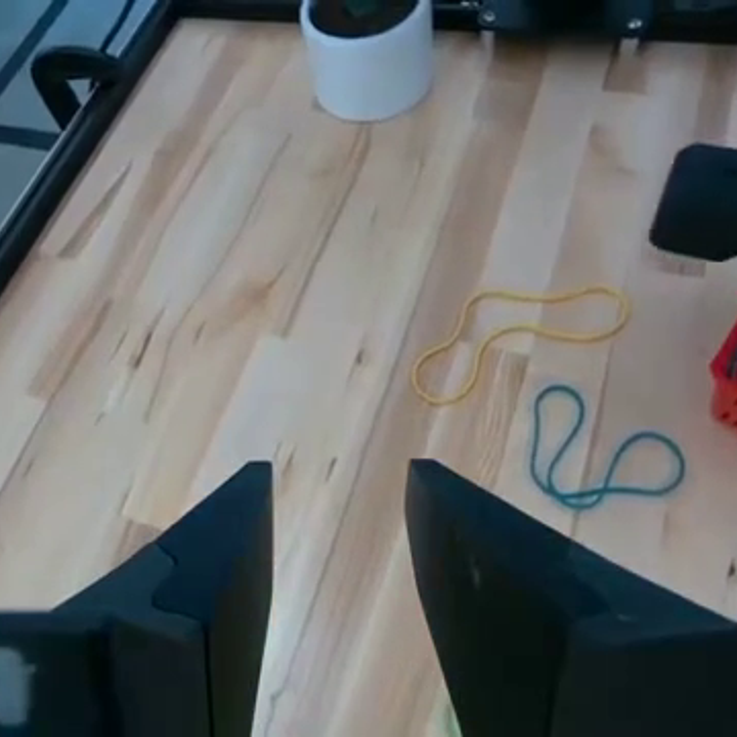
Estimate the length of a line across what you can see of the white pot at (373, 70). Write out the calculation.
True size ≈ 9.6 cm
Opposite edges: (310, 61), (432, 61)
Apparent size = 432 - 310 = 122 px
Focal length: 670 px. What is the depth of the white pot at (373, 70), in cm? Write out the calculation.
Distance from the camera = focal length * true size / apparent size = 670 * 9.6 / 122 = 52.7 cm
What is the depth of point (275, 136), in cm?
55.6
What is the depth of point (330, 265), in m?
0.481
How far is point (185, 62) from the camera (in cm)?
63.1
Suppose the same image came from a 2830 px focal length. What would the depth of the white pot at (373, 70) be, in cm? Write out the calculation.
Distance from the camera = focal length * true size / apparent size = 2830 * 9.6 / 122 = 222.7 cm
